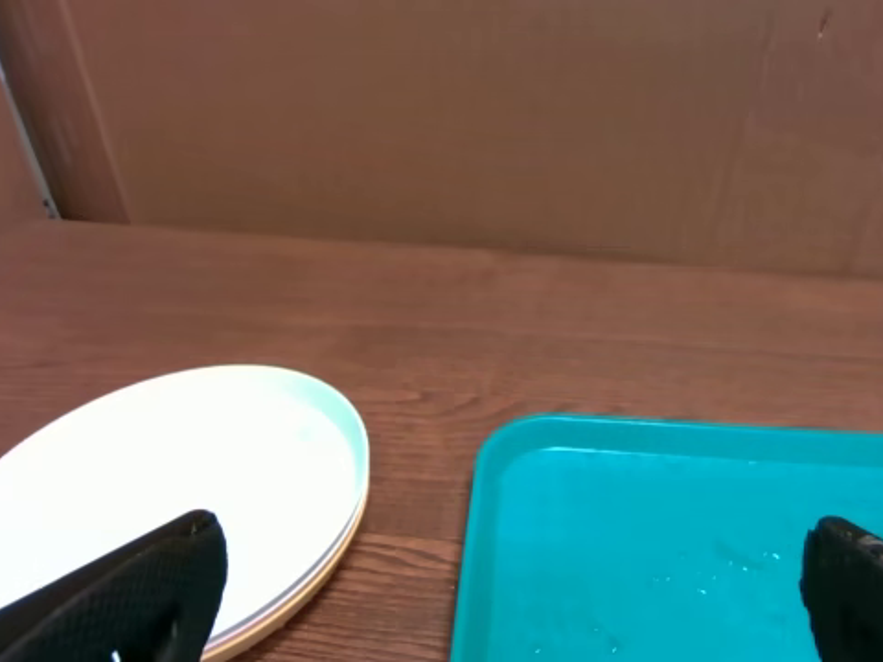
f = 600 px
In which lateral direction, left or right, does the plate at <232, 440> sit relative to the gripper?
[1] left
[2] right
[1]
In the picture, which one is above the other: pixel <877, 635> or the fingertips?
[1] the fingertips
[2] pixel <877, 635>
[1]
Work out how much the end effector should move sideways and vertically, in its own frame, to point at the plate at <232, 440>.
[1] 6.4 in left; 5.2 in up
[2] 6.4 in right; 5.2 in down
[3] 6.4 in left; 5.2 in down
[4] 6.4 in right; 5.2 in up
[3]
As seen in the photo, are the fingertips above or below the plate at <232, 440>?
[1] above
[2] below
[2]
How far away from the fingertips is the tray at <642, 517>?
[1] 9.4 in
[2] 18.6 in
[1]
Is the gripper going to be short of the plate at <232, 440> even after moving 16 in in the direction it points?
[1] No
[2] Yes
[1]
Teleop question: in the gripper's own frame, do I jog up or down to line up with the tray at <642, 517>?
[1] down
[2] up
[1]
